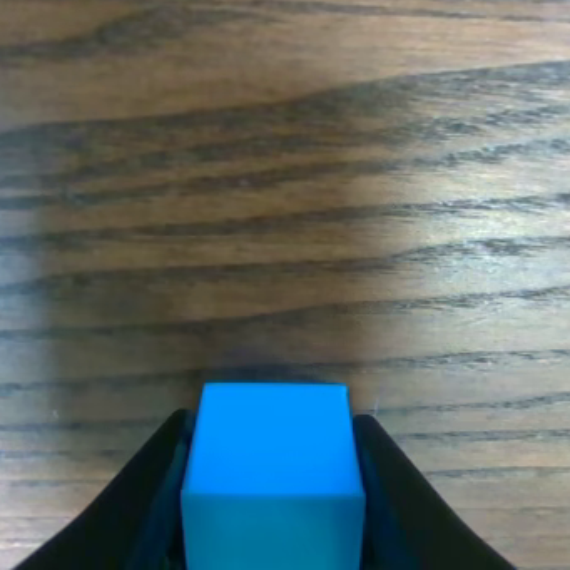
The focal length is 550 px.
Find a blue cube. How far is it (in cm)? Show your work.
Location: (274, 495)
Endpoints: (186, 476), (360, 476)
Size in the image = 360 - 186 = 174 px
Physical size ≈ 2.4 cm
Distance = focal length · physical size / size in the image = 550 · 2.4 / 174 = 7.6 cm
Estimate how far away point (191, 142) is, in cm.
8.1
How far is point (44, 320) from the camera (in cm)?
9.3
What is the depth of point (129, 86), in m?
0.078
